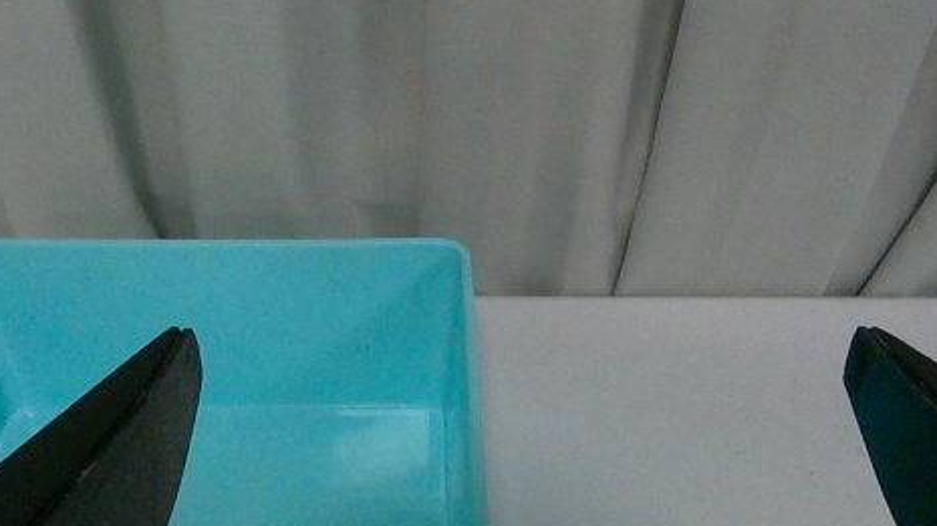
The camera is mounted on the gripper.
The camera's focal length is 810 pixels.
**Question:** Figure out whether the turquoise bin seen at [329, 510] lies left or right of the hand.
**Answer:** left

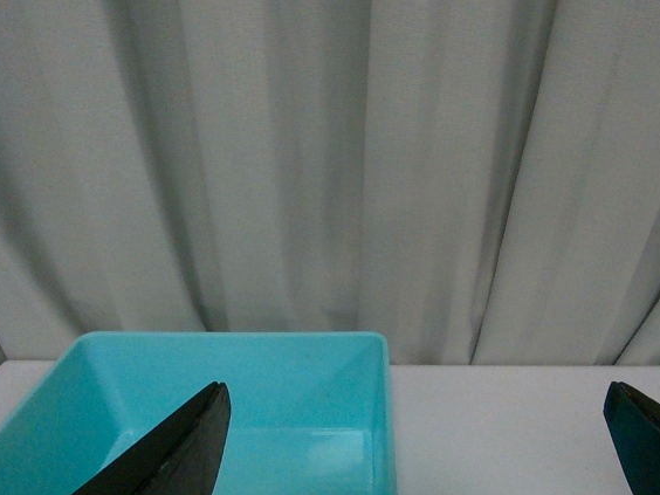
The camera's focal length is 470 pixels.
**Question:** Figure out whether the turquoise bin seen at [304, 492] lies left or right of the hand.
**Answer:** left

